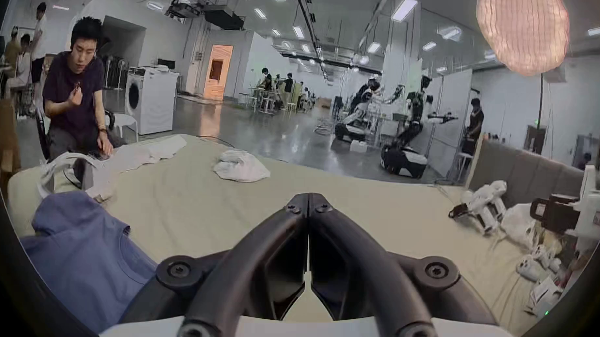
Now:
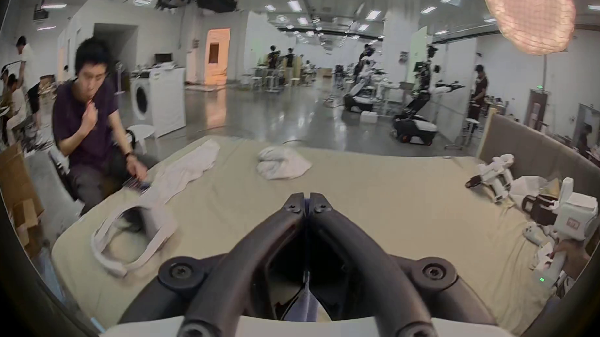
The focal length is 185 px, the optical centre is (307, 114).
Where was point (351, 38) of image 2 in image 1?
[353, 70]
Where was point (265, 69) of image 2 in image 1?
[262, 90]
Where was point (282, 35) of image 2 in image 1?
[285, 60]
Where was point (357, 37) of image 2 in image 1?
[357, 69]
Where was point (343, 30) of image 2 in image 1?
[345, 62]
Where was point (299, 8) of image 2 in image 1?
[303, 36]
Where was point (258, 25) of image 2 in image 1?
[262, 47]
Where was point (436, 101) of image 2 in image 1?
[429, 134]
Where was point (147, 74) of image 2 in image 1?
[143, 71]
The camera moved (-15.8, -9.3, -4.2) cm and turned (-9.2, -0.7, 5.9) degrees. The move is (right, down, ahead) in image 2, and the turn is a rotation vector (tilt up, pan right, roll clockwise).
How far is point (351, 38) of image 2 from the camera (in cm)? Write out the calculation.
Match in image 1: (353, 70)
Lens distortion: too large to triangulate
Depth by eye ≈ 665.2 cm
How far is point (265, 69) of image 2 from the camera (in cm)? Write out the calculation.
Match in image 1: (262, 90)
Lens distortion: small
With the camera's turn undone = (262, 90) rotated by (9.2, 0.7, -5.9) degrees = (259, 64)
Shift in x = 259 − 265 = -6 px, too small to triangulate
Depth by eye ≈ 618.9 cm
